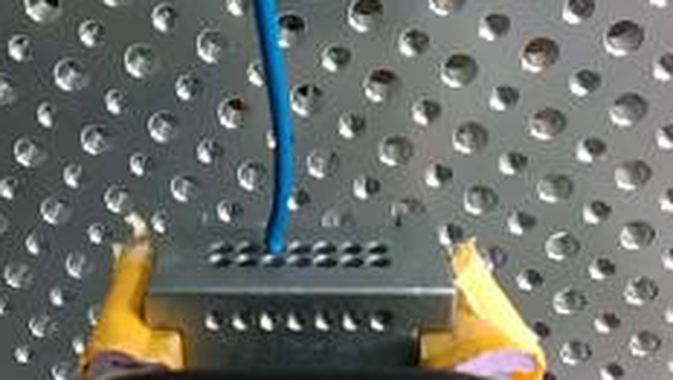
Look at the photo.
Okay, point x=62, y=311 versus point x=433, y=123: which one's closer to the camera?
point x=433, y=123

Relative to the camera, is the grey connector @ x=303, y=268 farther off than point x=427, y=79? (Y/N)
N

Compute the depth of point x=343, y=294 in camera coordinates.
114 millimetres

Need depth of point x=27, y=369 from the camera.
284 millimetres

